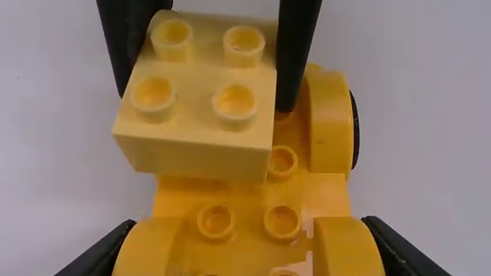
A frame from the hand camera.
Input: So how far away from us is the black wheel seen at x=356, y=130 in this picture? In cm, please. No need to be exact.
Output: 10 centimetres
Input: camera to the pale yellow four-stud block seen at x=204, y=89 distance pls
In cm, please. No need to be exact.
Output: 7 centimetres
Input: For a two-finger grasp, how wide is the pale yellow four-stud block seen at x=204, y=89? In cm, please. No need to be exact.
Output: 3 centimetres
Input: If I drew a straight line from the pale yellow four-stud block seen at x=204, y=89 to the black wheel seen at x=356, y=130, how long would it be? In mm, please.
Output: 46 millimetres
